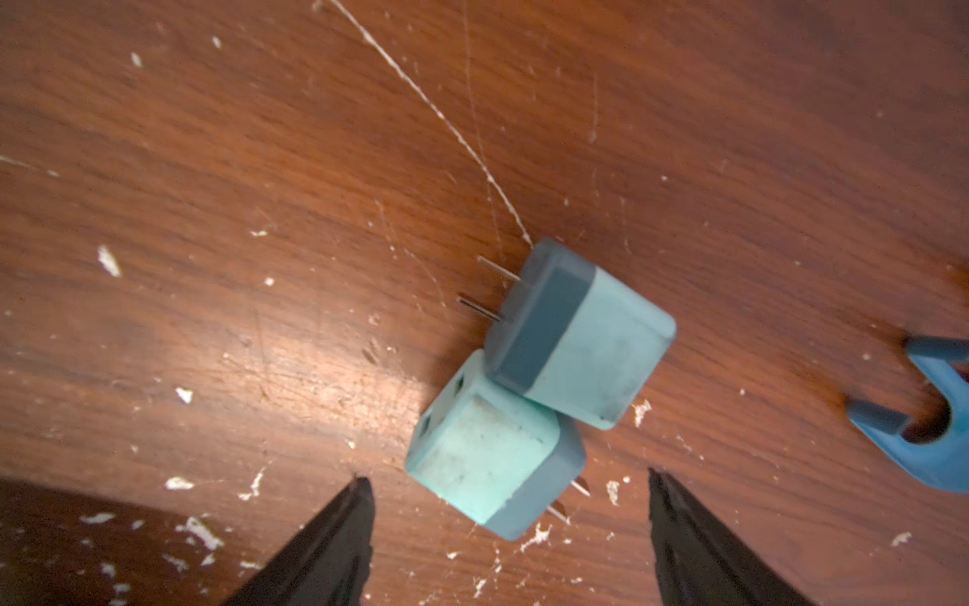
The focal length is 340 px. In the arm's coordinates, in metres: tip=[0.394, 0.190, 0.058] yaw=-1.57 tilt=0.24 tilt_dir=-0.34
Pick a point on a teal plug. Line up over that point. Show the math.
Teal plug: pixel (577, 342)
Going straight down, the gripper lands at: (494, 470)
Gap right in the image: about 0.023 m
Gap up in the image: about 0.039 m
Image right, in the arm's axes = (cos(yaw), sin(yaw)) = (cos(-1.57), sin(-1.57)) = (0.001, -1.000)
Image up, in the arm's axes = (-sin(yaw), cos(yaw)) = (1.000, 0.001)
Move = gap right * image right + gap up * image up = 0.023 * (0.001, -1.000) + 0.039 * (1.000, 0.001) = (0.039, -0.023) m
New position = tip + move = (0.394, 0.190) + (0.039, -0.023) = (0.433, 0.167) m
Length of the move = sqrt(0.039^2 + (-0.023)^2) = 0.045 m
Lined up already (within 0.02 m)? 0.045 >= 0.02, so no
